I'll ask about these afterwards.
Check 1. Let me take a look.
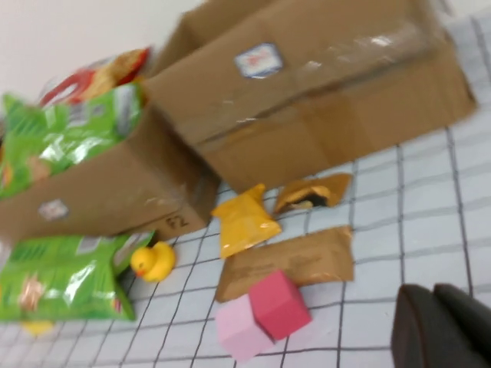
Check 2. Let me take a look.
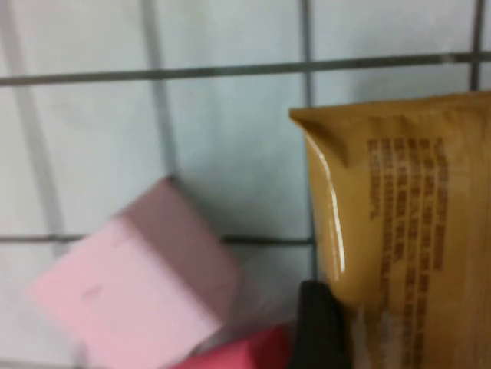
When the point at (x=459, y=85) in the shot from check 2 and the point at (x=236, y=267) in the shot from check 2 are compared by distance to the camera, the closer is the point at (x=459, y=85) in the shot from check 2.
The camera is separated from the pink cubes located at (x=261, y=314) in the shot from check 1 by 0.379 m.
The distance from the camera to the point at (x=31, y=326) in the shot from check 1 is 0.596 m.
